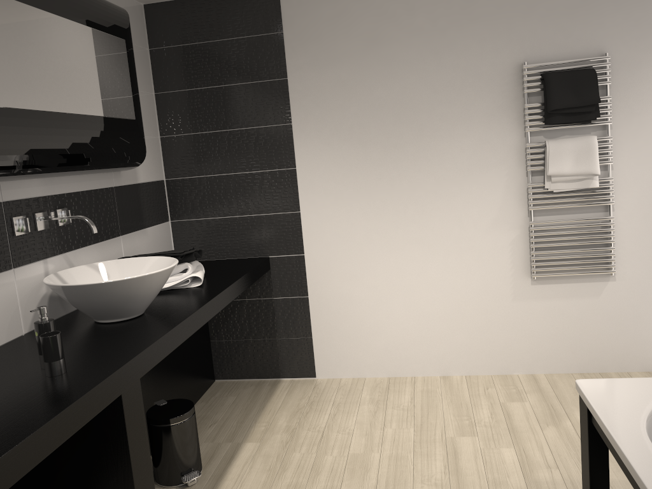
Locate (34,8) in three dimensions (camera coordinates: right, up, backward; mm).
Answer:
(-1113, 829, -2152)

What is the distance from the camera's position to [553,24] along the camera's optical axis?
3236 millimetres

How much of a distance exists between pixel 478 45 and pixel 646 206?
136 centimetres

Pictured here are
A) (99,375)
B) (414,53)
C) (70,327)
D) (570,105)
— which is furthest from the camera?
(414,53)

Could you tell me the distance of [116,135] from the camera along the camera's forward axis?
271cm

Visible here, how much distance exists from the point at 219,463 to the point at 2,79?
1.99 m

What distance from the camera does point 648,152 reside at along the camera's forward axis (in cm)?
325

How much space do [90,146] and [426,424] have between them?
7.18 ft

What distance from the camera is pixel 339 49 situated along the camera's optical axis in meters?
3.45

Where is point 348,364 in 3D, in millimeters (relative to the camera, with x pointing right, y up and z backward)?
(149, -914, -3721)

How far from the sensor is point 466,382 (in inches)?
138

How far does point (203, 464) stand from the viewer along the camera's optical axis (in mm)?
2819

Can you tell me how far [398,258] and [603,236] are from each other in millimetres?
1211

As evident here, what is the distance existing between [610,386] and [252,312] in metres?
2.43

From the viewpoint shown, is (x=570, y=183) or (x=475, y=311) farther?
(x=475, y=311)

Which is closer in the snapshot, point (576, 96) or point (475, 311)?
point (576, 96)

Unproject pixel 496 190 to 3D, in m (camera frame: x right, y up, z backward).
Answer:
(1.03, 0.21, -3.42)

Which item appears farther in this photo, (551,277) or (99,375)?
(551,277)

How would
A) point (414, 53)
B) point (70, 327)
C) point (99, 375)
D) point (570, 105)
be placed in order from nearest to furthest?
1. point (99, 375)
2. point (70, 327)
3. point (570, 105)
4. point (414, 53)

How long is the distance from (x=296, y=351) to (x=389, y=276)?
81cm

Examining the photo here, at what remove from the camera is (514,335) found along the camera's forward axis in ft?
11.5

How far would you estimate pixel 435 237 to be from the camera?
11.5 ft

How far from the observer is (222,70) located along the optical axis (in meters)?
3.58
